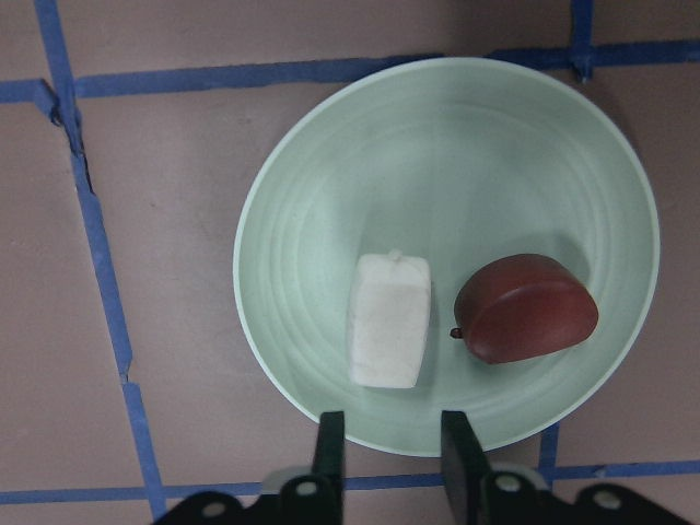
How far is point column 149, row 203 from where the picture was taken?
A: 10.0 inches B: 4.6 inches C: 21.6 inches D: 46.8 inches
A
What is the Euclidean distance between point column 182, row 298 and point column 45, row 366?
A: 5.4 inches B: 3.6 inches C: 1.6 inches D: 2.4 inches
B
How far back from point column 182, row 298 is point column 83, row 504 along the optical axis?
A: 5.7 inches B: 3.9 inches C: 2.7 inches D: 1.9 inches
D
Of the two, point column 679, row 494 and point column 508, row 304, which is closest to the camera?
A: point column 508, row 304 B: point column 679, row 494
A
